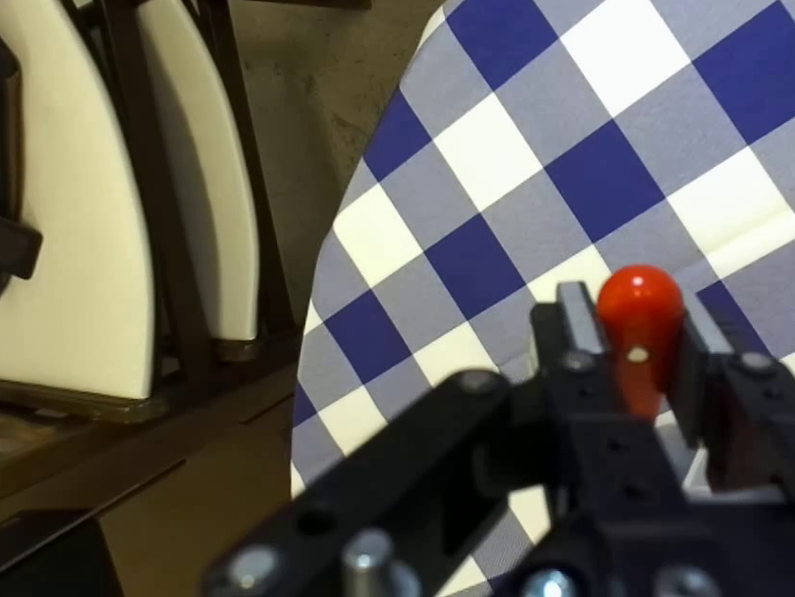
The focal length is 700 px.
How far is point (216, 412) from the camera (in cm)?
105.5
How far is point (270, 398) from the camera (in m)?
1.18
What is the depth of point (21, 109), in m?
0.81
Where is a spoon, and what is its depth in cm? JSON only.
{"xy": [641, 290], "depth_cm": 15.3}
